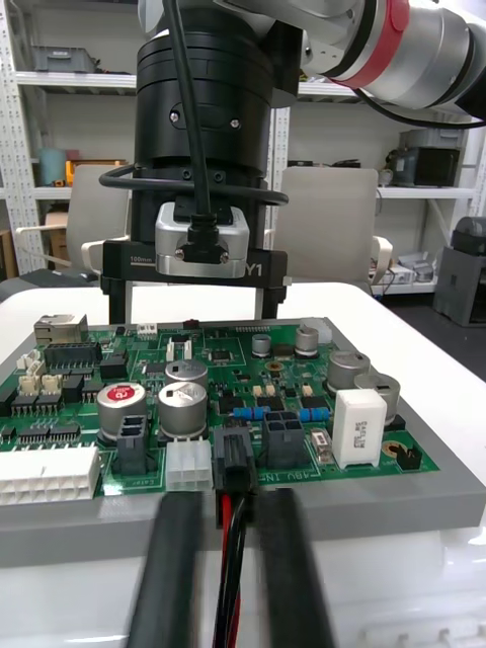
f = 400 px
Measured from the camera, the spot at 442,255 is 102.9 inches away.
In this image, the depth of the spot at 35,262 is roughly 90.2 inches.
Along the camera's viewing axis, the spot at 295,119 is 106.6 inches out.
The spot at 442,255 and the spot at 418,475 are 111.7 inches apart.
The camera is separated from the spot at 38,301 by 30.0 inches.
